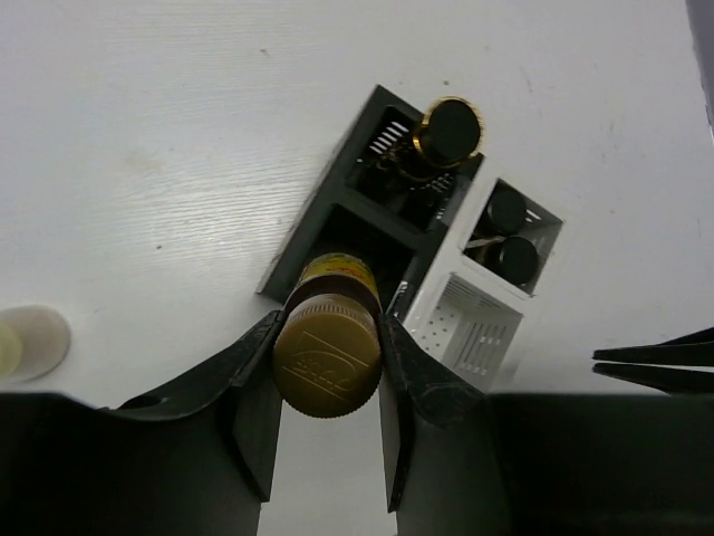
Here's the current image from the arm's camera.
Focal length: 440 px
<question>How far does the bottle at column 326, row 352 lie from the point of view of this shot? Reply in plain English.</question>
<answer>From the lens, the bottle at column 326, row 352 is about 11.4 cm away.</answer>
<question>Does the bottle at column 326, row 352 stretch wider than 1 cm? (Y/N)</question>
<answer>Y</answer>
